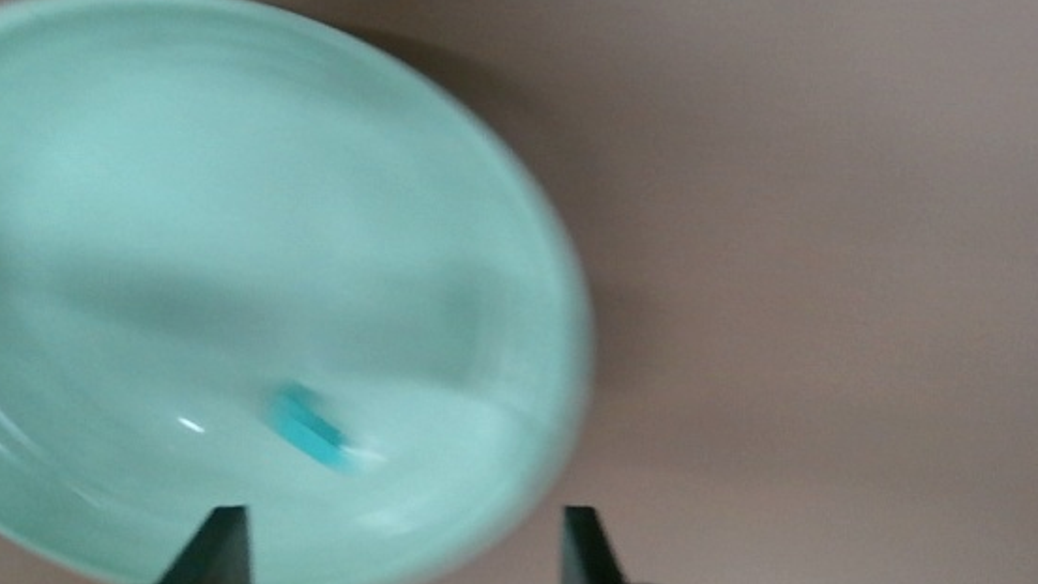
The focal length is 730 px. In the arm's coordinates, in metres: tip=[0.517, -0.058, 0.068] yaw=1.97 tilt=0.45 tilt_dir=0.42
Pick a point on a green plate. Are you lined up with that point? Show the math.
Green plate: pixel (184, 258)
Where the gripper would land: (413, 346)
Gap right in the picture: about -0.065 m
Gap up in the picture: about 0.032 m
Picture right, in the arm's axes = (cos(yaw), sin(yaw)) = (cos(1.97), sin(1.97)) = (-0.389, 0.921)
Picture up, in the arm's axes = (-sin(yaw), cos(yaw)) = (-0.921, -0.389)
Move = gap right * picture right + gap up * picture up = -0.065 * (-0.389, 0.921) + 0.032 * (-0.921, -0.389) = (-0.004, -0.072) m
Target = tip + move = (0.517, -0.058) + (-0.004, -0.072) = (0.513, -0.130) m
Length of the move = sqrt((-0.004)^2 + (-0.072)^2) = 0.072 m
Lined up (within 0.02 m)? 0.072 >= 0.02, so no
